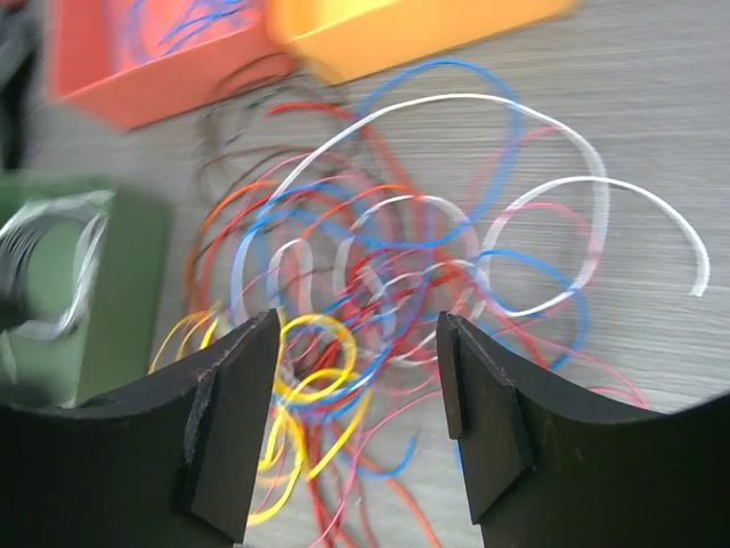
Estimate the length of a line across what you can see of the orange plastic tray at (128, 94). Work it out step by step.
Real size ≈ 18.8 cm
Opposite edges: (49, 64), (293, 64)
Size in the image = 293 − 49 = 244 px
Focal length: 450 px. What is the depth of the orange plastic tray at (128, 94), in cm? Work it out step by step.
Distance = focal length × real size / size in the image = 450 × 18.8 / 244 = 34.7 cm
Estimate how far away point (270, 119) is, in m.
0.336
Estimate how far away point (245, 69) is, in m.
0.317
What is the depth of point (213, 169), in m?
0.346
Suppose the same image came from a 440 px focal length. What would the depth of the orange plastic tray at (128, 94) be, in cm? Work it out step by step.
Distance = focal length × real size / size in the image = 440 × 18.8 / 244 = 33.9 cm
